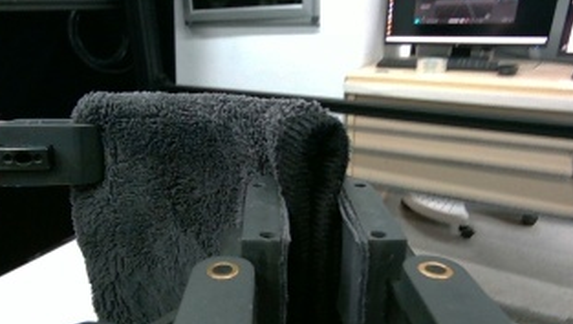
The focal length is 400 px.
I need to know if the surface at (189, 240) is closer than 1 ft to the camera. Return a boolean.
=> true
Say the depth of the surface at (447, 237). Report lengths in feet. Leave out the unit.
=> 6
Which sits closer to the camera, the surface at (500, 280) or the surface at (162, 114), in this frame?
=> surface at (162, 114)
